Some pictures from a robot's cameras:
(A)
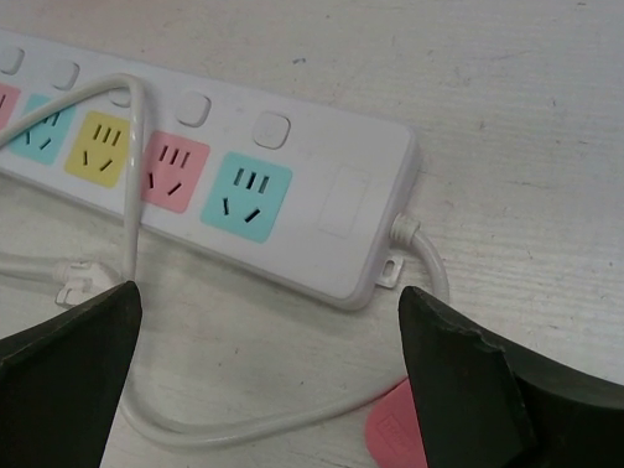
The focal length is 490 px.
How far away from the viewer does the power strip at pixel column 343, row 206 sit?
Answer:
Approx. 196 millimetres.
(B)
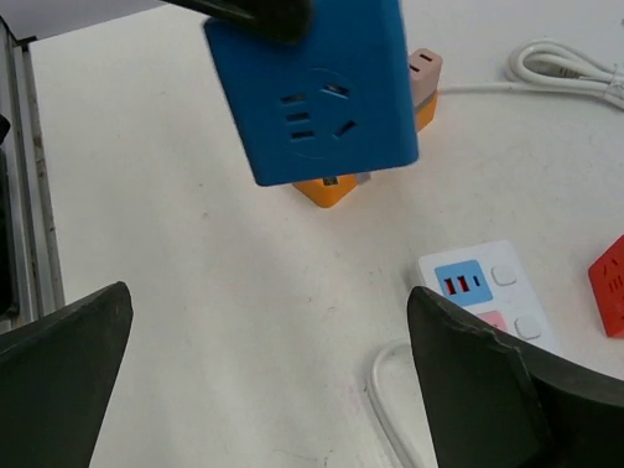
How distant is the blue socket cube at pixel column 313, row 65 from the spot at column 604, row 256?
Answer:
Approx. 325 millimetres.
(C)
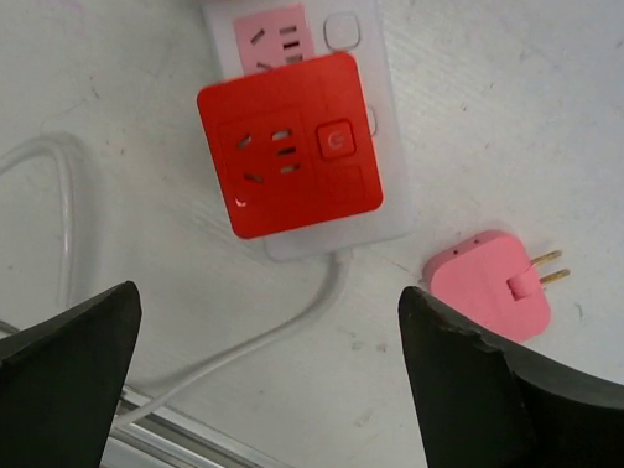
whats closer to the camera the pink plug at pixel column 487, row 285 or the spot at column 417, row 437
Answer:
The pink plug at pixel column 487, row 285.
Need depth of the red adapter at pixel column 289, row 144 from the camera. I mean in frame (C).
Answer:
Approx. 178 millimetres.
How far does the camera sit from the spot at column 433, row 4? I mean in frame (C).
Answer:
Approx. 249 millimetres.
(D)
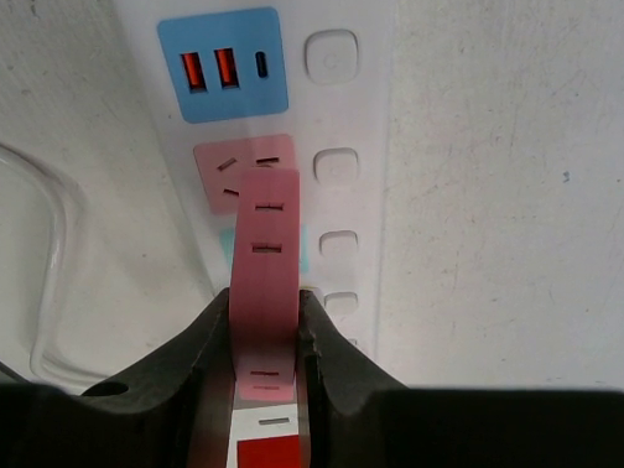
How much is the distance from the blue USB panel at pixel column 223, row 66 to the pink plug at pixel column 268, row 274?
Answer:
Approx. 67 millimetres.
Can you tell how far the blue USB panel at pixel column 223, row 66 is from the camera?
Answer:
Approx. 144 millimetres.
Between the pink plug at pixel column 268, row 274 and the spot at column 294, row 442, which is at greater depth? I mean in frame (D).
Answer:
The spot at column 294, row 442.
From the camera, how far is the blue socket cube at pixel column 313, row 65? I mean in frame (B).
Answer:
Approx. 145 millimetres.
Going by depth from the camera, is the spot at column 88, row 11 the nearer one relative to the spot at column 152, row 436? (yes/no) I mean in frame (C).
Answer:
Yes.
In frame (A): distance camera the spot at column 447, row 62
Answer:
Approx. 230 millimetres.
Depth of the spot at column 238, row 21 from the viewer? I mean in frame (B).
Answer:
Approx. 135 millimetres.
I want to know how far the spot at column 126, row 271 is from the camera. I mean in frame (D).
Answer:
Approx. 251 millimetres.
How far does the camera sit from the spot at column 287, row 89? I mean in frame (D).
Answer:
Approx. 150 millimetres.
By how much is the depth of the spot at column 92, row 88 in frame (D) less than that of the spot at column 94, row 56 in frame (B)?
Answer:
380 millimetres.
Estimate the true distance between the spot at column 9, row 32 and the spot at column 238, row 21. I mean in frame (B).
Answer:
Approx. 634 millimetres.
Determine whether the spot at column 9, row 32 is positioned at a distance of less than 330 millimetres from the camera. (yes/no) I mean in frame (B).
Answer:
No.
